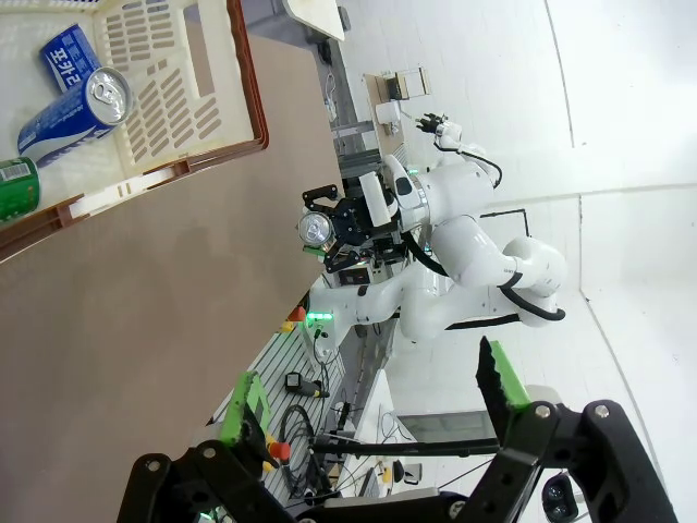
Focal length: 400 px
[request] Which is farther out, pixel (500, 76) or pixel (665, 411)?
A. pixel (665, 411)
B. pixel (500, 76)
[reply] B
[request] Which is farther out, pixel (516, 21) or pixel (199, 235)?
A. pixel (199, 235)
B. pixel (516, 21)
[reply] B
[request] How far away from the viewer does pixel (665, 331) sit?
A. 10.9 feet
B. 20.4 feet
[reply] A
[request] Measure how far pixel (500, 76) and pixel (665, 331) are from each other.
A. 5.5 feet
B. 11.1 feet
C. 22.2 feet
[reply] B
